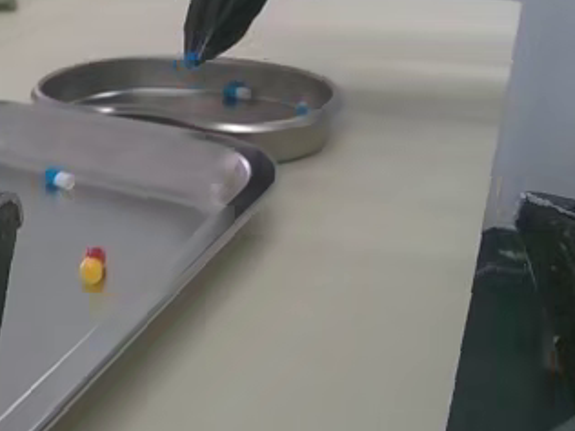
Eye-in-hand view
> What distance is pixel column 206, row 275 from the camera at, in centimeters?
~27.1 centimeters
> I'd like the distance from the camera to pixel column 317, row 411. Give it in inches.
~8.4 inches
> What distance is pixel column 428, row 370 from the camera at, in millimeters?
~232 millimeters
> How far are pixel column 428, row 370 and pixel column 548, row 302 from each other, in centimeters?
~13.9 centimeters
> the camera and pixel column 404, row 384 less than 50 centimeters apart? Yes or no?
yes
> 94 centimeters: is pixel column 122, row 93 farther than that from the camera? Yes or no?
no
